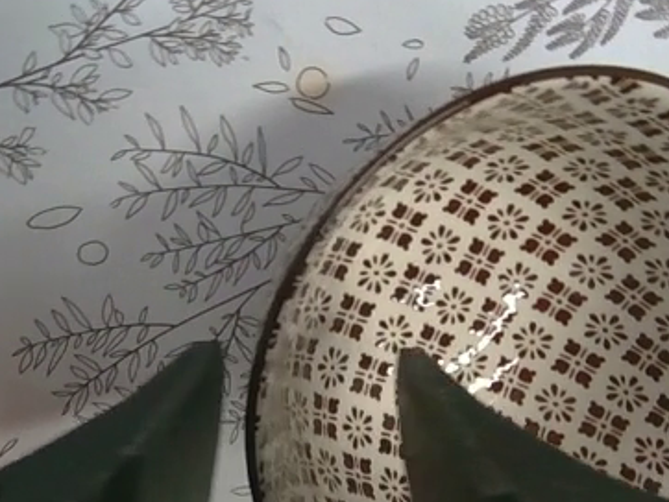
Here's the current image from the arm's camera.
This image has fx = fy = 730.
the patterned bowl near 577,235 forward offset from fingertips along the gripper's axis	0.036m
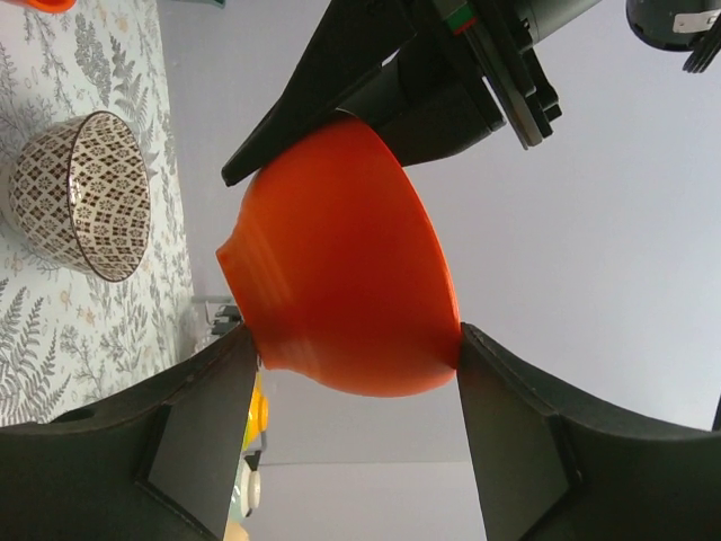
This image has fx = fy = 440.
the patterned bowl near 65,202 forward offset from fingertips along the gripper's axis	0.111m
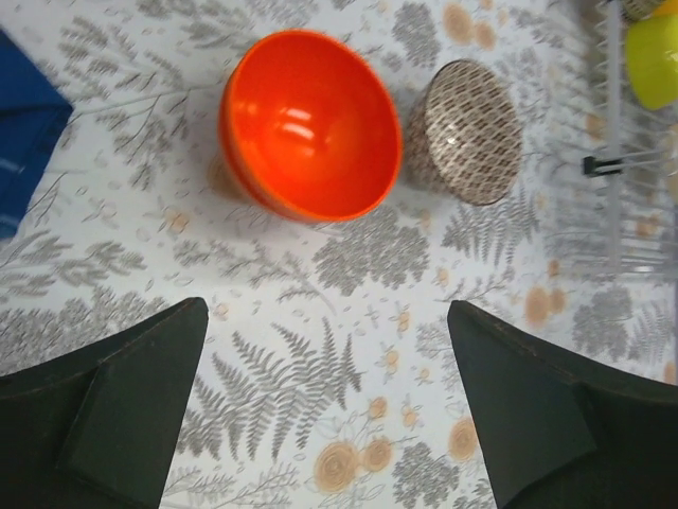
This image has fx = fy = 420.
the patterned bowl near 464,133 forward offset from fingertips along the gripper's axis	0.254m
